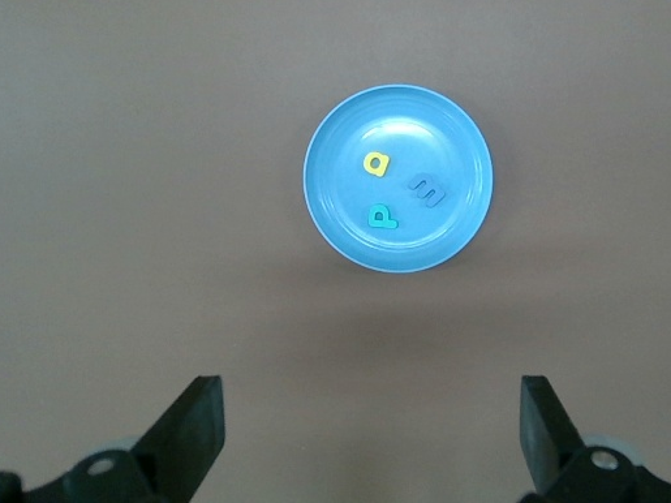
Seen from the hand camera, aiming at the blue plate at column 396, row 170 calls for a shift up.
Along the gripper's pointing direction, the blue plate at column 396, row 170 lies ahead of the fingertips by 0.391m.
